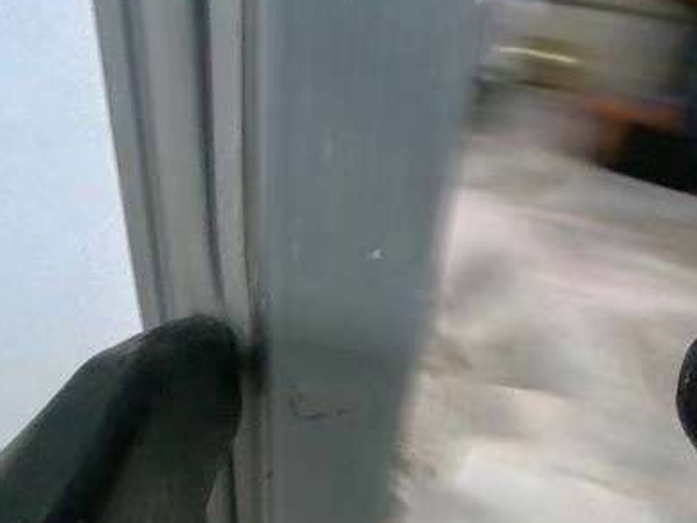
Not the pixel distance, the real one: how far is pixel (x=268, y=25) from the fridge door at (x=336, y=247)? (Unit: metres) Round it. 0.03
When you look at this photo, can you tell me which of the two, pixel (x=167, y=254) or pixel (x=268, y=25), is positioned farther away from the camera that took it? pixel (x=167, y=254)
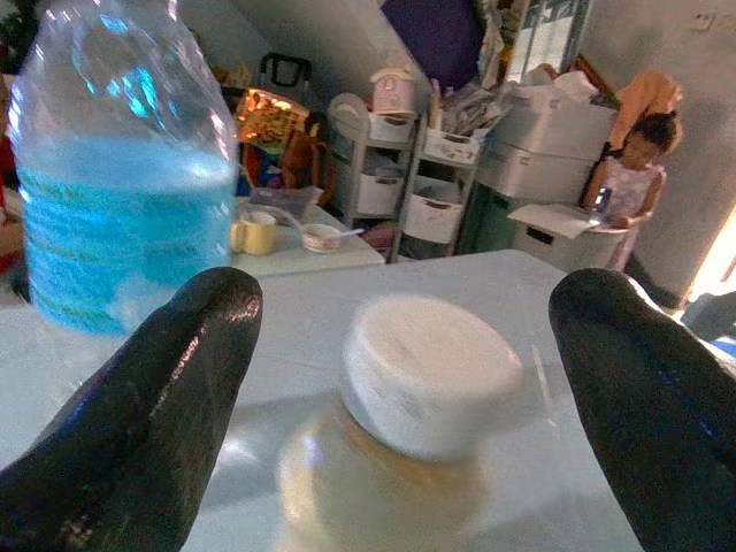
Not the pixel distance, the real one: how far is pixel (x=167, y=212) from pixel (x=99, y=71)? (Unit: metres) Round it. 0.04
When you look at this photo, can you tell me which of the two, pixel (x=56, y=229) or pixel (x=583, y=406), is positioned farther away from the camera that took it? pixel (x=56, y=229)
